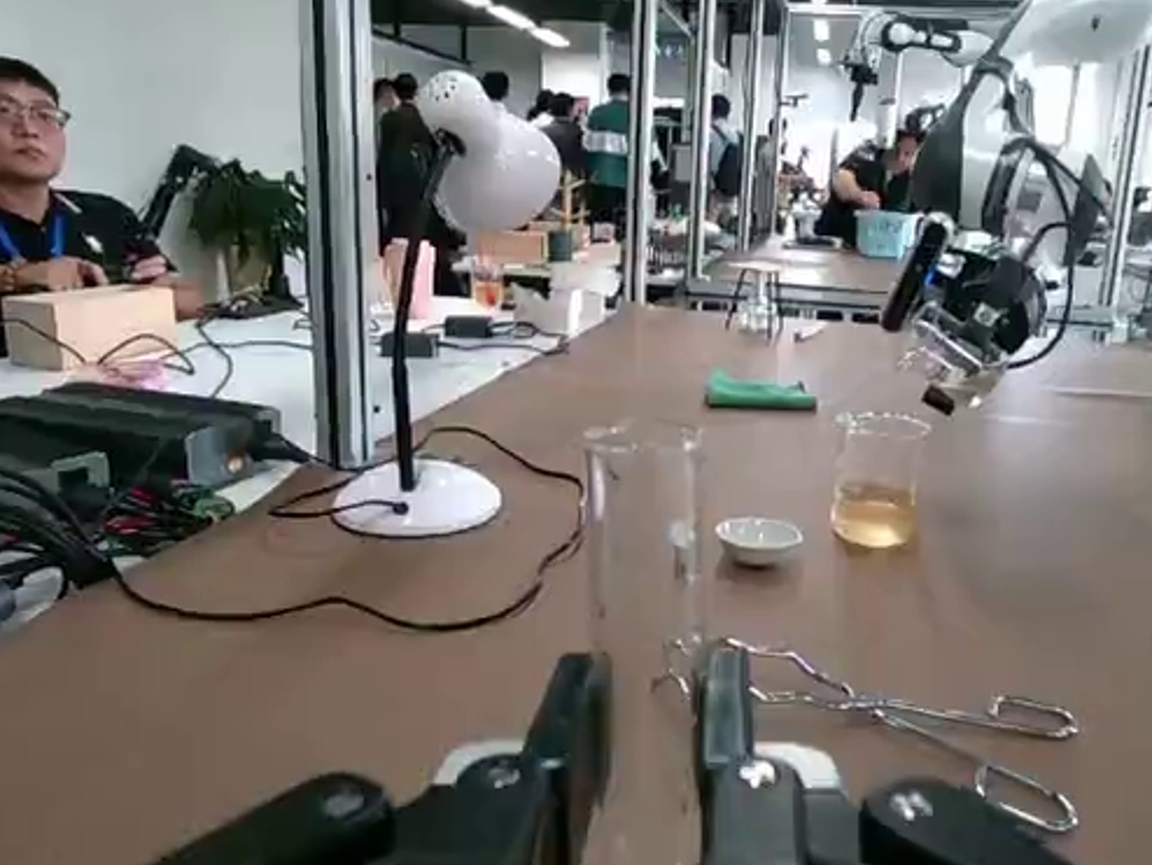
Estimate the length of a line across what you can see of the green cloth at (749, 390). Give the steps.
Physical span ≈ 14.2 cm
Opposite edges: (707, 388), (812, 394)
Span in the image = √((812 - 707)² + (394 - 388)²) = 105 px
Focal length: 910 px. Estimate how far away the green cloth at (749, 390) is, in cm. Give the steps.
Depth = focal length · physical span / span in the image = 910 · 14.2 / 105 = 123.1 cm
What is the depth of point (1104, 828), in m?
0.426
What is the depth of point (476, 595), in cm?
62.4
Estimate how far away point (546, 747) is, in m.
0.120
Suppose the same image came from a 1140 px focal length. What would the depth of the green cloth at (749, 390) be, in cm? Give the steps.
Depth = focal length · physical span / span in the image = 1140 · 14.2 / 105 = 154.2 cm
